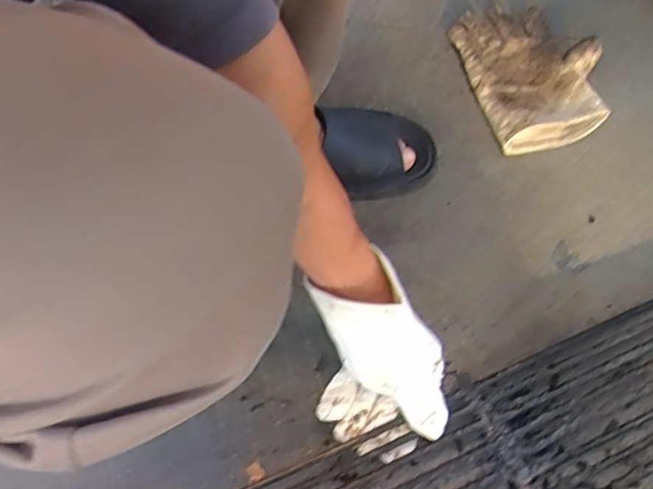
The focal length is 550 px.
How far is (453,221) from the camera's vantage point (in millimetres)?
583

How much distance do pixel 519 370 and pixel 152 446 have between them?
0.333 meters

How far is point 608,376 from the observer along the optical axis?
0.468 meters

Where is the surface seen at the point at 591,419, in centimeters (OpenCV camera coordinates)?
(22.9, 15.2, 45.4)

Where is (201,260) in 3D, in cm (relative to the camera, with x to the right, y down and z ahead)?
(-4.3, 0.6, 19.2)

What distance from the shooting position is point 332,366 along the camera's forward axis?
19.74 inches

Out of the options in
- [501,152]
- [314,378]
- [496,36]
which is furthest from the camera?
[496,36]

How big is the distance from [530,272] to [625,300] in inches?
3.61

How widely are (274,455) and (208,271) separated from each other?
0.330m

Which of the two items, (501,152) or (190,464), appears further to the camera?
(501,152)

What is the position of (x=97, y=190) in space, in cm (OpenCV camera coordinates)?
(-7.4, -1.7, 18.2)

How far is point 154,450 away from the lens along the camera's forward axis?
1.594 ft

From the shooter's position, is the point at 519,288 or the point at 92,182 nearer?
the point at 92,182

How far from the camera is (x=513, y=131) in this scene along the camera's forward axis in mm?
597

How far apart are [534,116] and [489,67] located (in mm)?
96

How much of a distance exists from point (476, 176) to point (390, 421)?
29.4cm

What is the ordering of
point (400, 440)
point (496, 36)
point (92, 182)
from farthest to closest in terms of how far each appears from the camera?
point (496, 36)
point (400, 440)
point (92, 182)

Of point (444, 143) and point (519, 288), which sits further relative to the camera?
point (444, 143)

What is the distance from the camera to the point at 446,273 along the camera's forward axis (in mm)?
544

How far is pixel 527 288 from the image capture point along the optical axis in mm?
537

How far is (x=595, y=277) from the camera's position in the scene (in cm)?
53.0

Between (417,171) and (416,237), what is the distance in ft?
0.247

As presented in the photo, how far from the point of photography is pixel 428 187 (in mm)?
600
